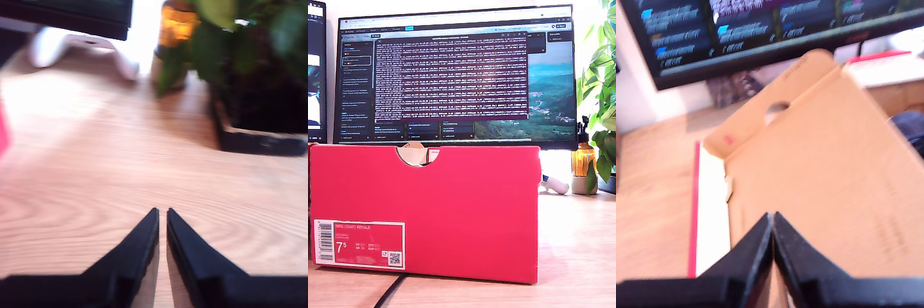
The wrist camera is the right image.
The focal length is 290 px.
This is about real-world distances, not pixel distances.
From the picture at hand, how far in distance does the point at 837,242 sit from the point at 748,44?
0.276 meters

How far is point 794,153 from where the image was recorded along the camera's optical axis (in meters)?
0.315

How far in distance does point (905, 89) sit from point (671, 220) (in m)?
0.345

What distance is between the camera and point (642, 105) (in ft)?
1.654

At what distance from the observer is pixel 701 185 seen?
33.5 centimetres

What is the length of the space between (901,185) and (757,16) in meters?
0.268

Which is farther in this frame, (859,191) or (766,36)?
(766,36)

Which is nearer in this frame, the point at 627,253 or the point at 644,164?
the point at 627,253

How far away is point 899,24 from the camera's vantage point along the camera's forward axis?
15.83 inches

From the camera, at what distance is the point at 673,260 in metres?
0.315

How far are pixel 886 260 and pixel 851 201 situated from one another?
54 mm

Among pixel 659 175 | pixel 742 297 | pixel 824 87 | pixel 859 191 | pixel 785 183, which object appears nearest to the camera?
pixel 742 297

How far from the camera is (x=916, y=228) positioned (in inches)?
7.45

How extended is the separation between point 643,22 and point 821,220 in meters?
0.296

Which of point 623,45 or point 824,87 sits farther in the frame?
point 623,45

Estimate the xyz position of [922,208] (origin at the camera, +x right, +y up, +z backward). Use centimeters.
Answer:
(10.1, -3.6, -19.4)

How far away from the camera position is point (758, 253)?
9.2 centimetres

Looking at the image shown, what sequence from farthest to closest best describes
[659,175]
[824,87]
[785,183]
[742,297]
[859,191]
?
[659,175] > [824,87] > [785,183] > [859,191] > [742,297]

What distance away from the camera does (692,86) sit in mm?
514

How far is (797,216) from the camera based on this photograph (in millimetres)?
261

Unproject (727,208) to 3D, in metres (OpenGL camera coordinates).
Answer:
(-0.049, -0.064, -0.337)

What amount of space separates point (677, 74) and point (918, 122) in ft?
1.011

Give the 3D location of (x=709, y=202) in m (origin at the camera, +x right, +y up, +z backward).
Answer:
(-0.067, -0.055, -0.324)
